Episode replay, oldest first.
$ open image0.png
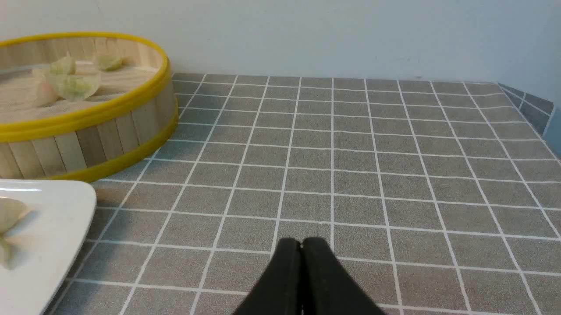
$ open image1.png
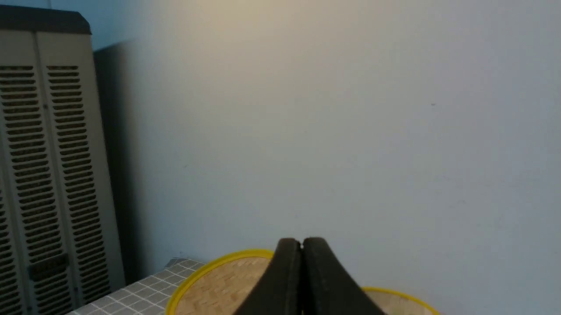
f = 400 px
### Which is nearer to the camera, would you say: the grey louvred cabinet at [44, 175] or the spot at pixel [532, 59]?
the spot at pixel [532, 59]

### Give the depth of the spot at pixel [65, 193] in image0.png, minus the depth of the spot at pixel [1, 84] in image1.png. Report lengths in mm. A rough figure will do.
-392 millimeters

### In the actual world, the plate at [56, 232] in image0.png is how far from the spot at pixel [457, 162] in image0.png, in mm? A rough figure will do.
roughly 376 millimeters

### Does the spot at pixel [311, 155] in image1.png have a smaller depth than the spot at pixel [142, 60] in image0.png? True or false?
false

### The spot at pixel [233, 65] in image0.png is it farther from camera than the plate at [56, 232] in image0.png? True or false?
true

